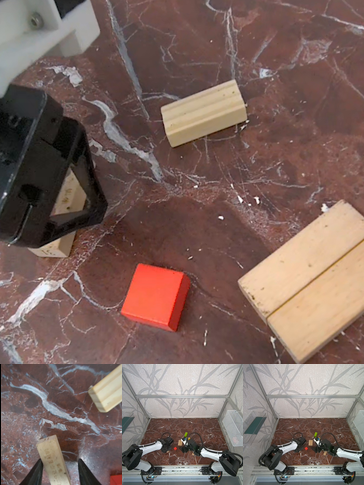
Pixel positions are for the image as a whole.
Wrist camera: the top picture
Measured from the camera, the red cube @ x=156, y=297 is 21 cm away.
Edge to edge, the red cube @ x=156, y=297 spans 3 cm.
